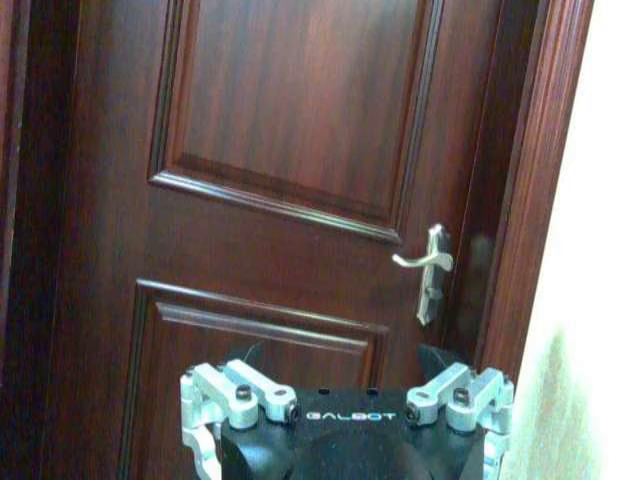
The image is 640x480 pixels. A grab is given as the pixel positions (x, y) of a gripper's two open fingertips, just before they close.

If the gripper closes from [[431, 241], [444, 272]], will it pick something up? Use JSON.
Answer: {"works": true}

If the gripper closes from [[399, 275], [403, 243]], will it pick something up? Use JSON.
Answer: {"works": true}

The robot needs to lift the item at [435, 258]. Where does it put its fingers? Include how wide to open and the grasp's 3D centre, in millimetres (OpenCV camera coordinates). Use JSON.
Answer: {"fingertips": [[416, 269], [418, 245]], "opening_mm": 35, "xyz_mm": [169, 19, 607]}

